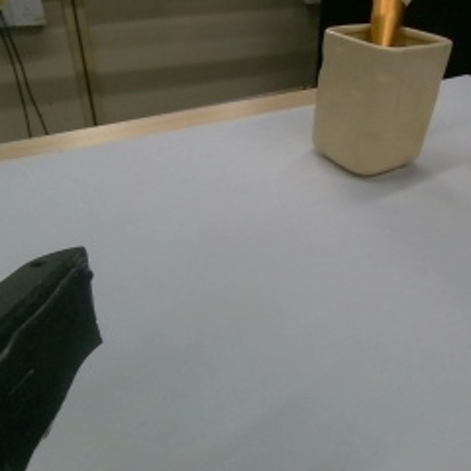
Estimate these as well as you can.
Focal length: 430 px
Does a 7 inches opening suffice to grasp the cream square cup across its width? Yep
